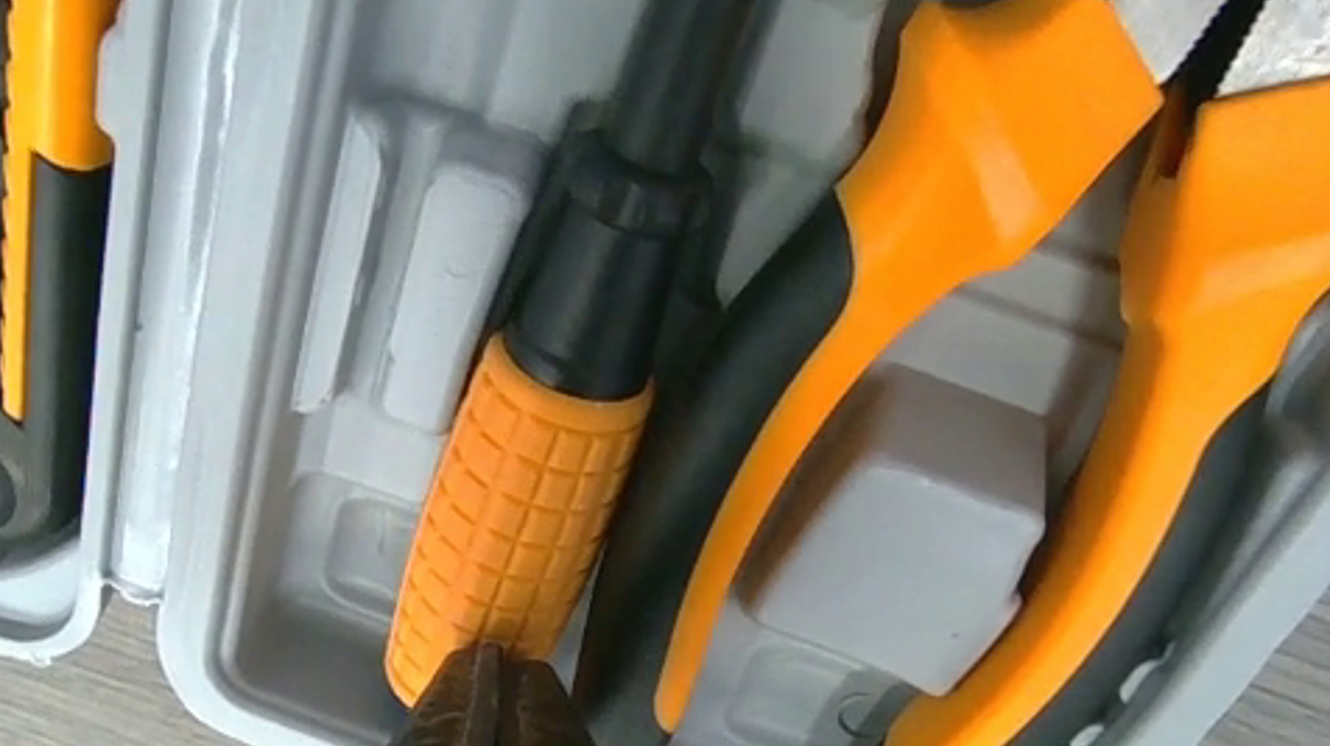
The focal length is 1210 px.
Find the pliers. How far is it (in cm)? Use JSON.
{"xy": [1264, 210], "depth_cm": 10.5}
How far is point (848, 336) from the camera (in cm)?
11.9
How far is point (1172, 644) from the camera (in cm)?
13.1
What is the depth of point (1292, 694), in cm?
15.7
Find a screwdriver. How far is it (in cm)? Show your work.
Position in the image: (549, 420)
Edge pixels: (514, 259), (662, 310)
Apparent span = sqrt((662 - 514)^2 + (310 - 259)^2) = 157 px
True span: about 1.7 cm
Depth = focal length * true span / apparent span = 1210 * 1.7 / 157 = 13.1 cm
